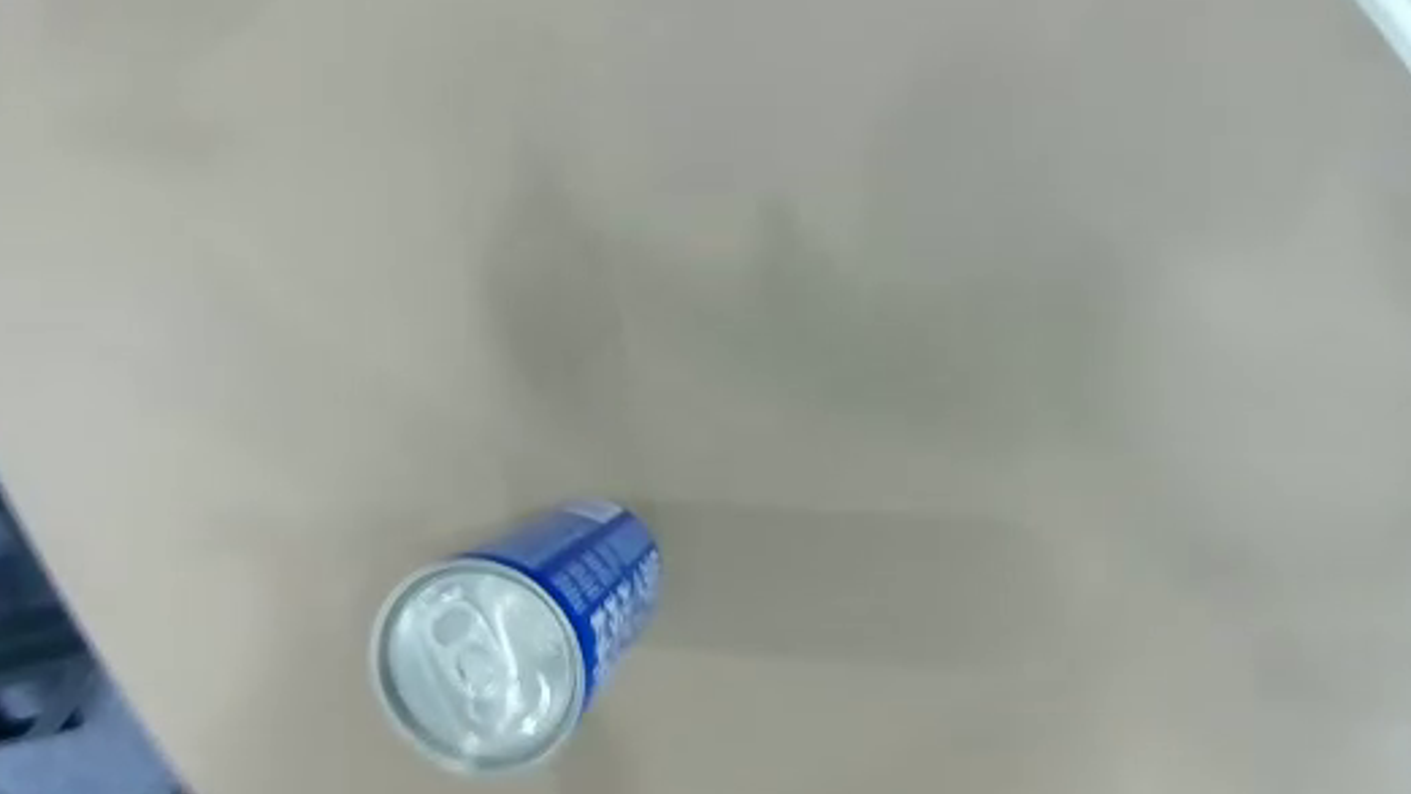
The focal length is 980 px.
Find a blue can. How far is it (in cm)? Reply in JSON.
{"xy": [502, 640], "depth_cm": 20.8}
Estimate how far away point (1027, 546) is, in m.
0.347
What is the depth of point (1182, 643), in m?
0.351
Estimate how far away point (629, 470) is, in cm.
35.5
